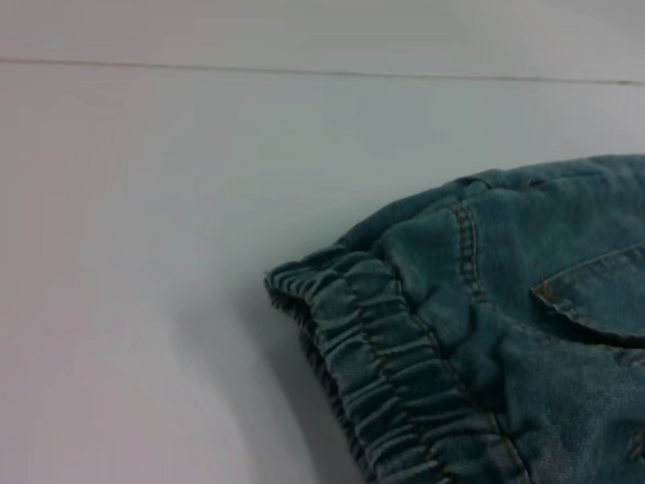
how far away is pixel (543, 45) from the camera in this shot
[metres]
0.572 m
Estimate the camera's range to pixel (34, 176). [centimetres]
28.0 cm
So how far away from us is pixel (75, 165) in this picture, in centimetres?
29.1 cm
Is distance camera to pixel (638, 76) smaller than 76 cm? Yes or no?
yes
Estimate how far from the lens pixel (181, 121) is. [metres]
0.339 m
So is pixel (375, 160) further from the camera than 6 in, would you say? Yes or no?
yes
